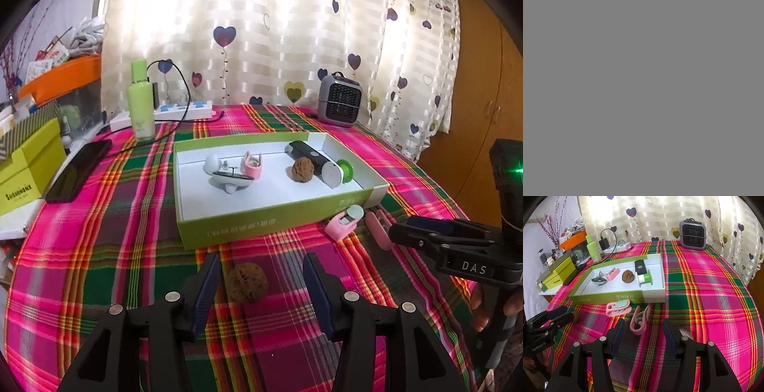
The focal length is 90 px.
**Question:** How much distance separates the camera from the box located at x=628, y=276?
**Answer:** About 0.213 m from the camera.

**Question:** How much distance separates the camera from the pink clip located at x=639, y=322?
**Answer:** About 0.135 m from the camera.

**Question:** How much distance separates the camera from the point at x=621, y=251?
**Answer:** About 0.434 m from the camera.

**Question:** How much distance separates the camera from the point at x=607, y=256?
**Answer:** About 0.429 m from the camera.

